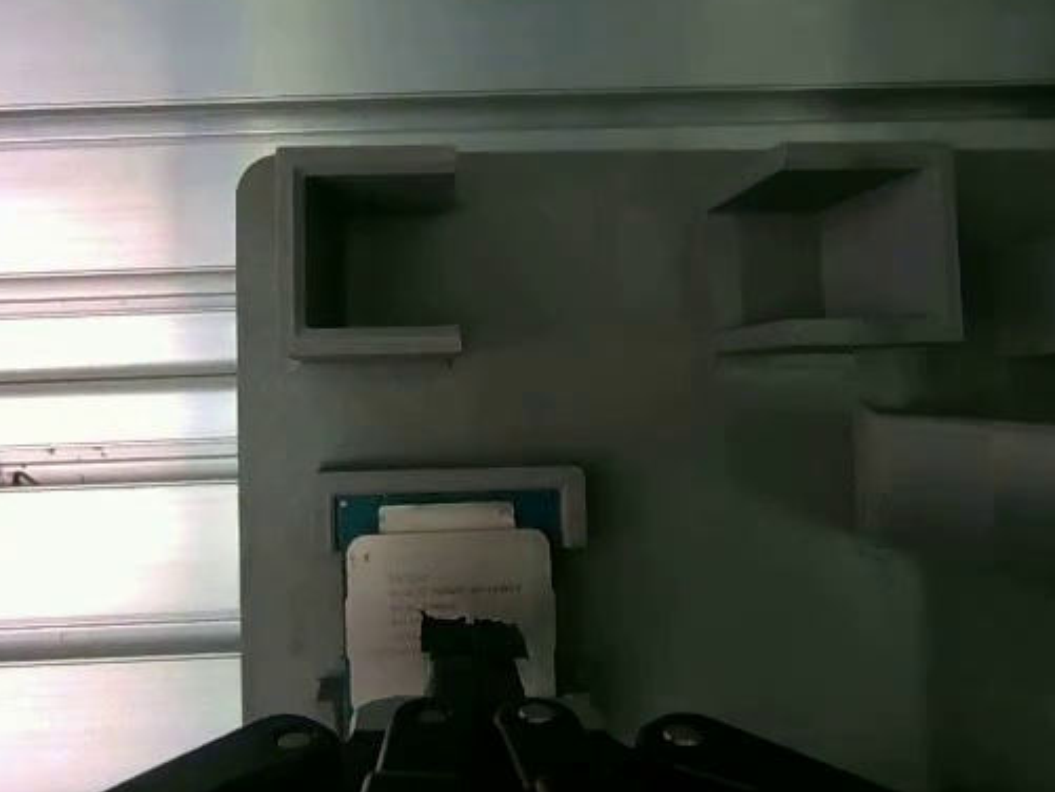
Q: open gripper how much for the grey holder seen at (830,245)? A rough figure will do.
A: 2 in
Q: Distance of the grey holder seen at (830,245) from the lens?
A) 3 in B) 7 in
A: B
